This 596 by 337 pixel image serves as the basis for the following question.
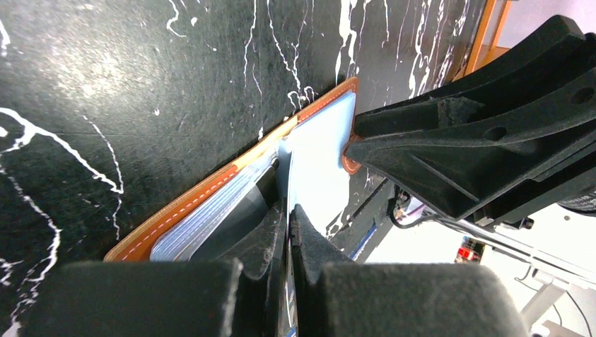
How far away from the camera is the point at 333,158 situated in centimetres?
20.1

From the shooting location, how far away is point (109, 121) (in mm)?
81

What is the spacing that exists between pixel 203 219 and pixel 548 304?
92.6 centimetres

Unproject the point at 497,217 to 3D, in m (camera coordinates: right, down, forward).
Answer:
(0.117, 0.029, 0.180)

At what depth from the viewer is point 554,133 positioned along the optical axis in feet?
0.462

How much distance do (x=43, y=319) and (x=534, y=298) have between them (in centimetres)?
97.0

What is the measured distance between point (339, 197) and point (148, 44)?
0.581 feet

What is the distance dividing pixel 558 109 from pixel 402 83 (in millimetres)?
154

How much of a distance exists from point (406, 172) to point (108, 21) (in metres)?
0.170

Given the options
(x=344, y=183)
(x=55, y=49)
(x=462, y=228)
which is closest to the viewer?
(x=55, y=49)

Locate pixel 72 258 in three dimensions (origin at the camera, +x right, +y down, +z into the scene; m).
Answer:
(-0.065, 0.026, 0.086)

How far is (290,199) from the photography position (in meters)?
0.155

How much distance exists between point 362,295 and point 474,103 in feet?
0.605

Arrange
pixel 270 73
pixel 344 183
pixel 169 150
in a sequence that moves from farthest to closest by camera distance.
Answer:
pixel 344 183 > pixel 270 73 > pixel 169 150

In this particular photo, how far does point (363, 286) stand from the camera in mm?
32

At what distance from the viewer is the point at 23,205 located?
72 mm

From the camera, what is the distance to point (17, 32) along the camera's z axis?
0.061 m

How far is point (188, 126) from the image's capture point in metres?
0.103

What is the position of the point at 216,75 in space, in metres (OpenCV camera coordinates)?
(-0.028, -0.032, 0.105)

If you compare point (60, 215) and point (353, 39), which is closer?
point (60, 215)

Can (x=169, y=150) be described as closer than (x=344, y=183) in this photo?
Yes

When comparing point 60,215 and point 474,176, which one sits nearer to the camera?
point 60,215

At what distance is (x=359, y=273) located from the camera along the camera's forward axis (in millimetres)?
33
